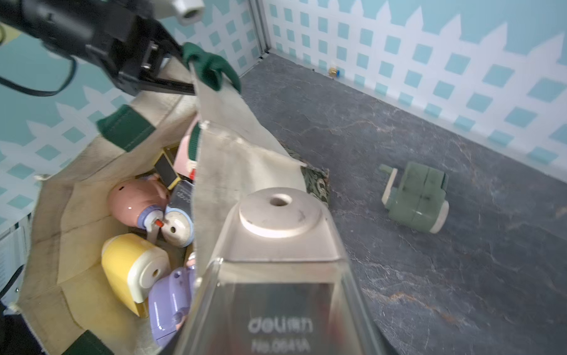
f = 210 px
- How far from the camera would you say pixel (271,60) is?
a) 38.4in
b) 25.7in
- b) 25.7in
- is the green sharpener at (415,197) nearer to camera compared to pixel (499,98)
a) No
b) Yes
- b) Yes
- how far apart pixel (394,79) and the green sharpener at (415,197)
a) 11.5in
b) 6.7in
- a) 11.5in
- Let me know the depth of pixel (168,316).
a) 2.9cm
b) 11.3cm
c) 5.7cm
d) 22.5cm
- d) 22.5cm
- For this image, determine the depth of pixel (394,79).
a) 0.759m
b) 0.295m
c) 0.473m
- c) 0.473m
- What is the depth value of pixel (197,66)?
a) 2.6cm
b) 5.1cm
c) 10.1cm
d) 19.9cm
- d) 19.9cm
